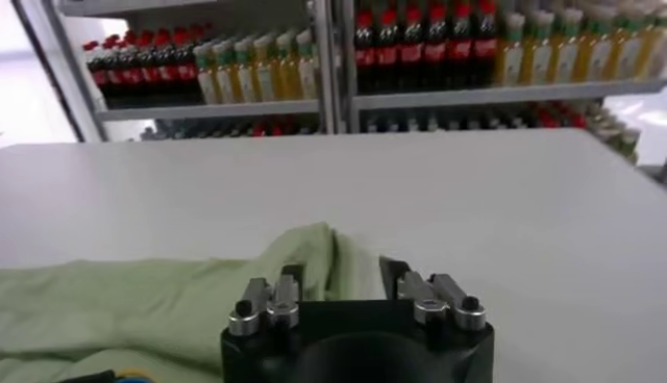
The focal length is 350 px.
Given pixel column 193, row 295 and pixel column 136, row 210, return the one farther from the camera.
Pixel column 136, row 210, I'd say.
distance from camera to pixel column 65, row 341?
Maybe 281 mm.
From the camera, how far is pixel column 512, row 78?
1031 mm.
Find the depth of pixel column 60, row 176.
It's about 603 mm away.
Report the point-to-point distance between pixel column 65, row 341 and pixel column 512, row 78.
Best guess: 1159 mm.
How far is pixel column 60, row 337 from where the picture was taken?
Estimated at 286 mm.
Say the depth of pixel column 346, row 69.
1084 mm.
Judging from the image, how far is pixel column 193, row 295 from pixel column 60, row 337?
I'd say 106 mm.
